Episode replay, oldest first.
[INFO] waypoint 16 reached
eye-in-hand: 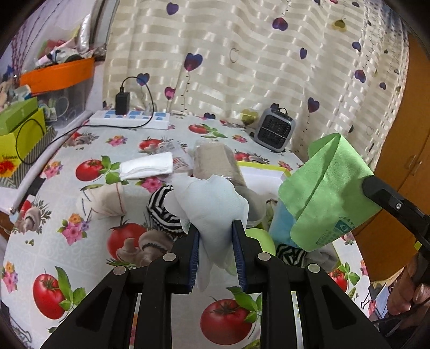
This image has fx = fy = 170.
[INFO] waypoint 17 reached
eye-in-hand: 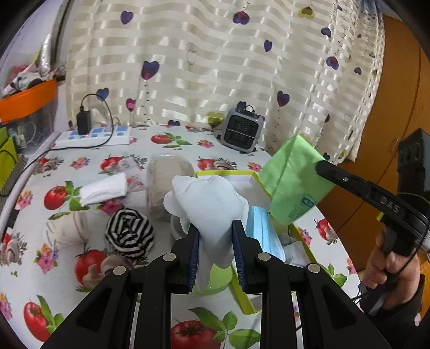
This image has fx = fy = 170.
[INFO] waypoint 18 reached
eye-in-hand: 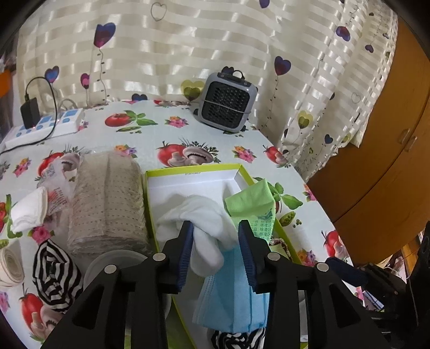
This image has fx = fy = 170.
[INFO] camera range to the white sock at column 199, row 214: 5 inches
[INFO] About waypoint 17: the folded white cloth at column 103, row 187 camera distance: 9 inches
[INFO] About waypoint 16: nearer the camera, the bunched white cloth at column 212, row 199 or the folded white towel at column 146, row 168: The bunched white cloth
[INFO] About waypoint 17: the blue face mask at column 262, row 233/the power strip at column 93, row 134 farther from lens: The power strip
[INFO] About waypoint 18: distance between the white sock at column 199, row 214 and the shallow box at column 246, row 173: 6 inches
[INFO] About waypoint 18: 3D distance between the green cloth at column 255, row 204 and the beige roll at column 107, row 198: 6 inches
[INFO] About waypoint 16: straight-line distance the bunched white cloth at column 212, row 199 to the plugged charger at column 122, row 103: 18 inches
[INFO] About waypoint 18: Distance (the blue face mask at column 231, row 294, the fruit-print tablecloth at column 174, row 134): 12 inches
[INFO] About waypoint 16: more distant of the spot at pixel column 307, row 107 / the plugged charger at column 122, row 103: The spot at pixel column 307, row 107
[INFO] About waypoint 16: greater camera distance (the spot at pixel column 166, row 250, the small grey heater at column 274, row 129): The small grey heater at column 274, row 129
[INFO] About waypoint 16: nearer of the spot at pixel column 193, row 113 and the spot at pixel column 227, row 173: The spot at pixel column 227, row 173
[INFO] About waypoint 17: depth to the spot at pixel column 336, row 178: 6 inches
